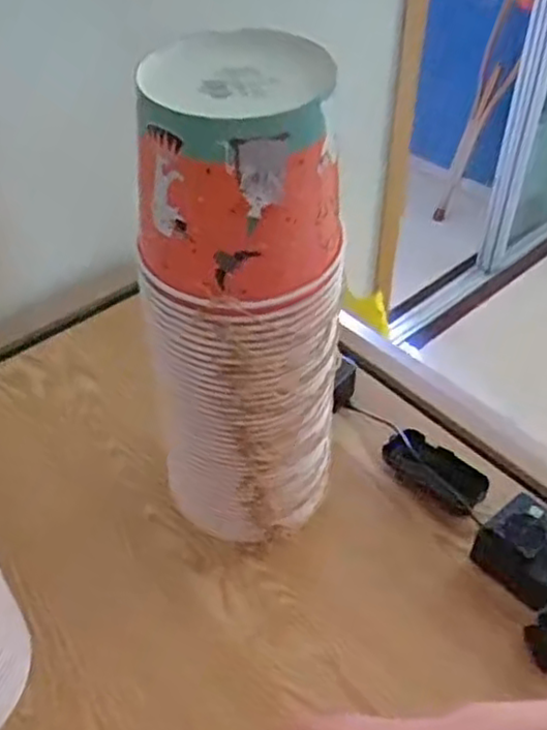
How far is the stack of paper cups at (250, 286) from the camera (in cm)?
59.6
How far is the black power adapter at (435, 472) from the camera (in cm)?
73.5
